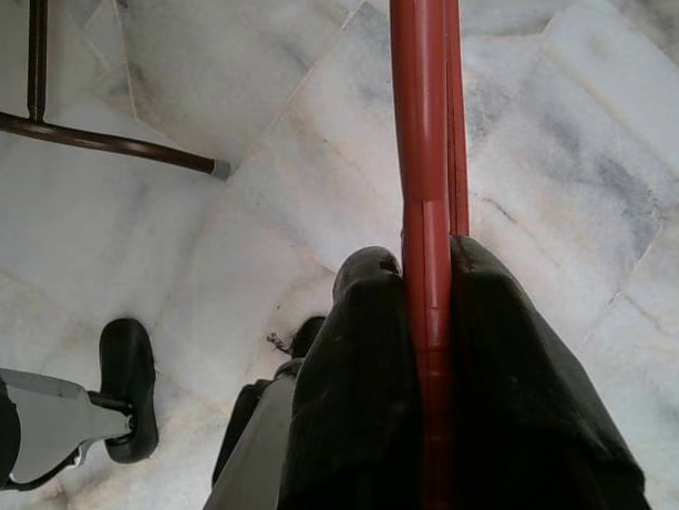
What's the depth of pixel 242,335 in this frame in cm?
around 62.8 cm
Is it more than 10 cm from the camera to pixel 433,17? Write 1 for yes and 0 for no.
0
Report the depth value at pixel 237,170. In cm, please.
around 64.2 cm
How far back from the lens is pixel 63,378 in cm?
around 62.9 cm
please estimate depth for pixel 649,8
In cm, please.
around 66.2 cm
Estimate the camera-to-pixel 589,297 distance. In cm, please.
around 63.9 cm
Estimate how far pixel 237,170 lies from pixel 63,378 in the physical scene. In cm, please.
around 37.9 cm
